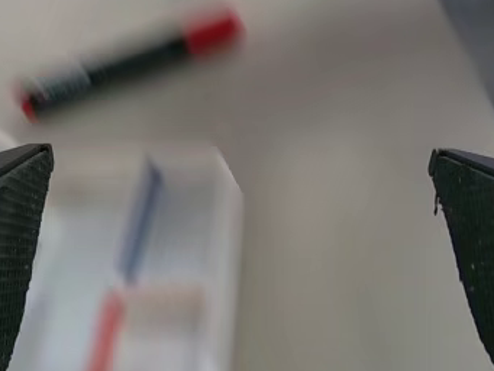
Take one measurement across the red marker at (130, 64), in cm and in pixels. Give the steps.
Real size ≈ 12.6 cm
Edges: (22, 106), (239, 23)
Apparent size = √((239 − 22)² + (106 − 23)²) = 232 px
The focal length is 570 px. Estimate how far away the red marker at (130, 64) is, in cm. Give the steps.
Depth = focal length × real size / apparent size = 570 × 12.6 / 232 = 31.0 cm
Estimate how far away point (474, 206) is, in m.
0.09
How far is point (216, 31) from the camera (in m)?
0.31
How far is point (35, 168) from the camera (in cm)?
9.6
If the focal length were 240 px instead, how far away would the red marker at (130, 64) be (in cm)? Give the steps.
Depth = focal length × real size / apparent size = 240 × 12.6 / 232 = 13.0 cm
